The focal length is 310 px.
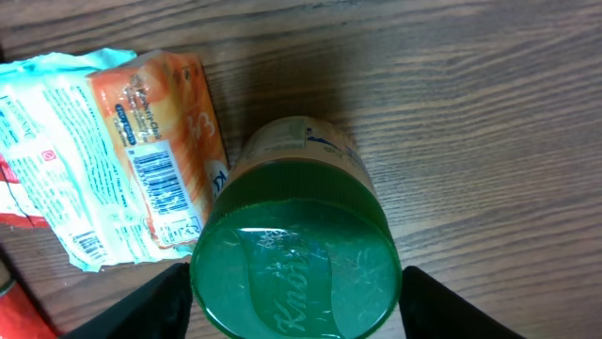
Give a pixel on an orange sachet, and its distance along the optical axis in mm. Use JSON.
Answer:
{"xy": [154, 161], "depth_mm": 111}

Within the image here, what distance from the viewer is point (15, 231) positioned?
0.192 m

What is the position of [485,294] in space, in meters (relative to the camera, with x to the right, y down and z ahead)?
(0.126, 0.085, 0.204)

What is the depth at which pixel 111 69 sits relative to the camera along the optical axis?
101 millimetres

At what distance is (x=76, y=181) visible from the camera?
0.492ft

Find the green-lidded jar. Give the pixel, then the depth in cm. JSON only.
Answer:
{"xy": [300, 273], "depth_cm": 8.7}

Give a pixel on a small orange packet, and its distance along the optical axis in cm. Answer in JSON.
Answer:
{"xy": [161, 141], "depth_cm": 10.9}

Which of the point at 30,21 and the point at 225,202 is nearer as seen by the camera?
the point at 225,202

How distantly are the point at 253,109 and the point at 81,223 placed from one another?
110 mm

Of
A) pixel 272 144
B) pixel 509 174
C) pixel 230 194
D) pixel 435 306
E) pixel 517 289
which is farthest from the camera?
pixel 517 289

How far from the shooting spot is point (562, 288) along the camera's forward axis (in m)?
0.200

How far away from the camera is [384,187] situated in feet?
0.565

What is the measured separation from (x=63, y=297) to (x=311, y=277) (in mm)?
222

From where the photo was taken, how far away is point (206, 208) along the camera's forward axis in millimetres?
127

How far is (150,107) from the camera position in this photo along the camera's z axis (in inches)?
4.11

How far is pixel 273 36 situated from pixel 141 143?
0.250 feet

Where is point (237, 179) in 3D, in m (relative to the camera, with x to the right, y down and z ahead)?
(-0.019, 0.004, 0.097)

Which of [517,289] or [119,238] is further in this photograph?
[517,289]

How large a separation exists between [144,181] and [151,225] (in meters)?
0.021

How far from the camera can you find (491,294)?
20.4 centimetres
